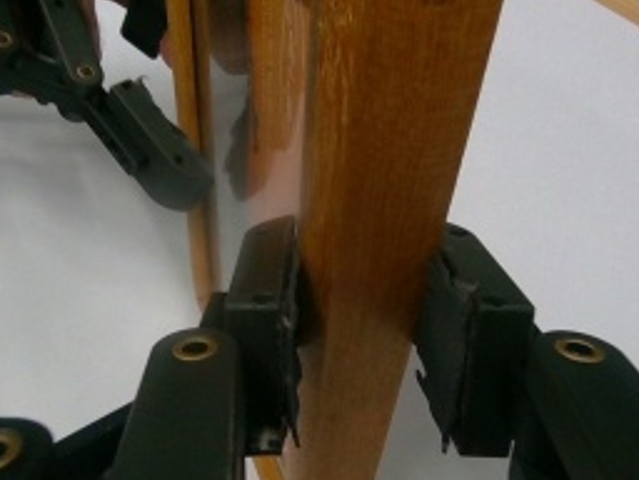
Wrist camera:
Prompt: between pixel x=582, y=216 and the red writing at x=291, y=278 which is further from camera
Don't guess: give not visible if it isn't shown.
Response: not visible

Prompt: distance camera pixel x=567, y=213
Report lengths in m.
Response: 0.28 m.

